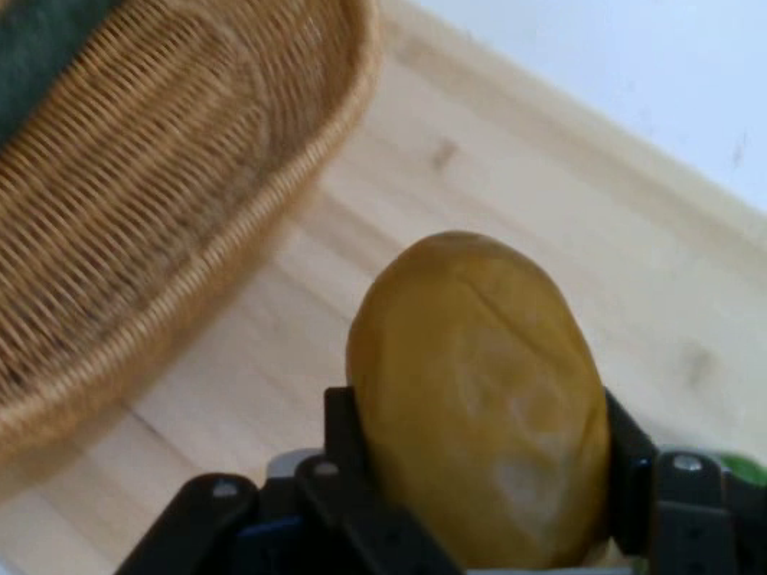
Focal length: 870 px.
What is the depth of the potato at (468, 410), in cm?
15.8
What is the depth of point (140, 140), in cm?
41.9
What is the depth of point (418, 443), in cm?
15.0
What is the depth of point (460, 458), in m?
0.15
